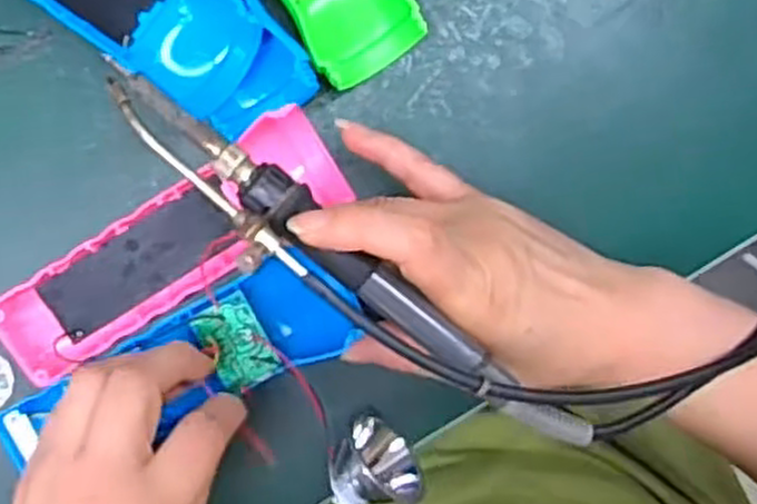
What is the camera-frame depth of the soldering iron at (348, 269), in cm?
28.7
